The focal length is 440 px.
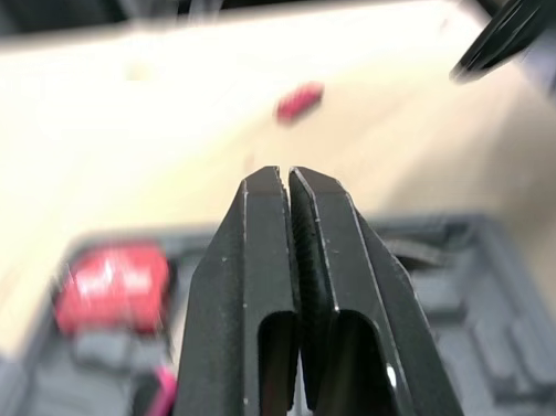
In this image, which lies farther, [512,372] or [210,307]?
[512,372]

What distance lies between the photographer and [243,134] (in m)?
0.367

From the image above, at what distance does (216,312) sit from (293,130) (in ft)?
1.019

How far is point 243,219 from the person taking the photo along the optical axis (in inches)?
2.80

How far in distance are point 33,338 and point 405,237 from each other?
0.206 metres

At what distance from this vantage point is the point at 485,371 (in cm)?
17.9

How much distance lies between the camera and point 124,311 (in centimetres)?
21.0

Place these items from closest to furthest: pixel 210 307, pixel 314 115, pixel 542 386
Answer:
1. pixel 210 307
2. pixel 542 386
3. pixel 314 115

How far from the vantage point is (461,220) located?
25.0 cm

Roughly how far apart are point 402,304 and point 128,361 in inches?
6.81

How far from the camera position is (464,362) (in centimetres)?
18.3

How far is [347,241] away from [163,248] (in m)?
0.191

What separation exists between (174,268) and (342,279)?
0.618 ft

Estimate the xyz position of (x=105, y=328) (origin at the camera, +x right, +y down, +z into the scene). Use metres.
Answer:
(-0.083, 0.058, 0.209)

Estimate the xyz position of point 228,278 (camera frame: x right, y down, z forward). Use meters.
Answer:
(-0.007, 0.010, 0.064)

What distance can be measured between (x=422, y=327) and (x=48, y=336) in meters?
0.216

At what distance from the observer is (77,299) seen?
0.711ft

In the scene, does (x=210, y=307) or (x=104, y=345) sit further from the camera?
(x=104, y=345)

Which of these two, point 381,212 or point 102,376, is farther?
point 381,212

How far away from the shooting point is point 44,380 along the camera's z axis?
0.670ft

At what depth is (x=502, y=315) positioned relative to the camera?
0.200 meters

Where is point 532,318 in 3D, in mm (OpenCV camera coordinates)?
(112, 48, 191)

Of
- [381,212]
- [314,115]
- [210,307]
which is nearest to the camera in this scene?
[210,307]
